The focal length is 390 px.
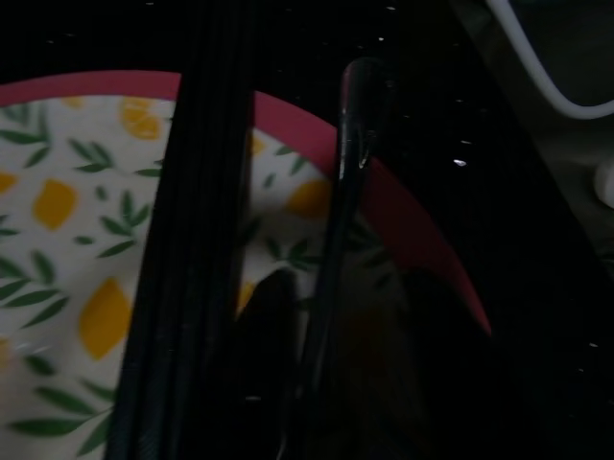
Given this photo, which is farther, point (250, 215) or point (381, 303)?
point (250, 215)

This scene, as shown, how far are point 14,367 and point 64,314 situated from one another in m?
0.016

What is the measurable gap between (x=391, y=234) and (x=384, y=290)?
0.018m

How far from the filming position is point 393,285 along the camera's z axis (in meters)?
0.105

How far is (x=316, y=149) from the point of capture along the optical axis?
13.4 cm

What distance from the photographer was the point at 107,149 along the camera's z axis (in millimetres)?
130

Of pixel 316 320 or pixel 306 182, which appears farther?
pixel 306 182

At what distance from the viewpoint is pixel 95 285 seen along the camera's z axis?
0.111m

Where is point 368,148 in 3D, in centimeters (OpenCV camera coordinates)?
(1.7, -2.5, 11.8)

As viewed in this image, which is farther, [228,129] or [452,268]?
[228,129]

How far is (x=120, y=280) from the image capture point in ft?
0.368

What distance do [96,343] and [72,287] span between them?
0.019 m

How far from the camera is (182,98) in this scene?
0.446ft

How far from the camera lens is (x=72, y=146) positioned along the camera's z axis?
13.0 cm

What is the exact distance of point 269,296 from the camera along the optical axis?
100 millimetres

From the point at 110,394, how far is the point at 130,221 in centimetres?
5.1

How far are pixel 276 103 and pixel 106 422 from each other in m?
0.112

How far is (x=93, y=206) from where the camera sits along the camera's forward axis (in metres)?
0.121

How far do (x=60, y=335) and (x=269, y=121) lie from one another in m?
0.093

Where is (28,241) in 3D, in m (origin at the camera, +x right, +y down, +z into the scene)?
(-0.086, 0.004, 0.115)

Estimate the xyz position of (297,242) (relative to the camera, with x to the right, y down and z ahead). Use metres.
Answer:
(-0.004, 0.004, 0.121)
